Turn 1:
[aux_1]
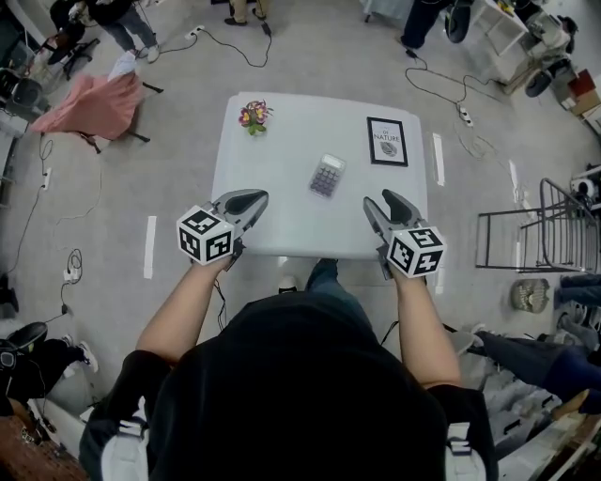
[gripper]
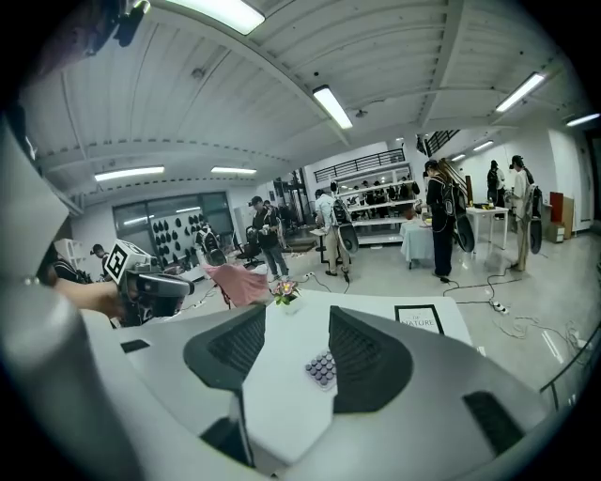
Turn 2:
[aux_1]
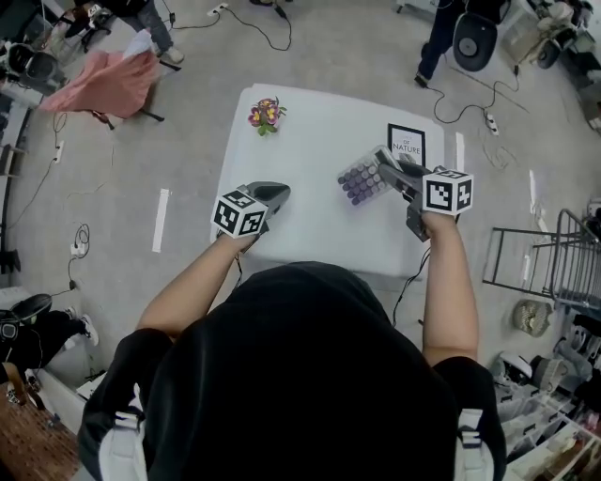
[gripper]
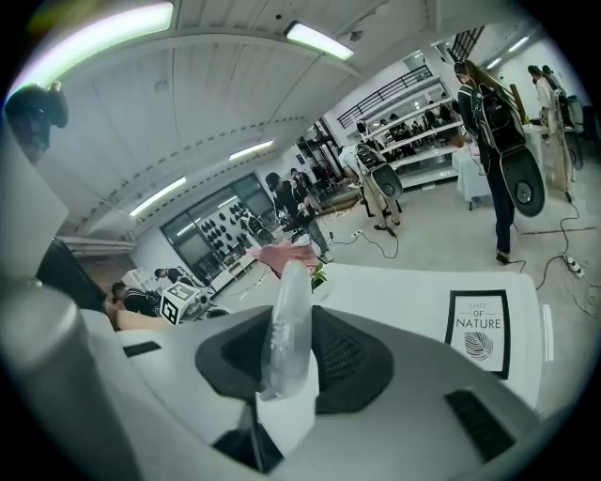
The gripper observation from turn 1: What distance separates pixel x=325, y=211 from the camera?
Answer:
approx. 2.21 meters
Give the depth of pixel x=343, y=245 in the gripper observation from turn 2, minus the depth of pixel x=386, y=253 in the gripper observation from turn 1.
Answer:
-0.46 meters
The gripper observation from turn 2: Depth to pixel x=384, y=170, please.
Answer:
approx. 1.53 meters
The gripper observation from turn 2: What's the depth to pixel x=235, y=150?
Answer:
approx. 3.09 meters
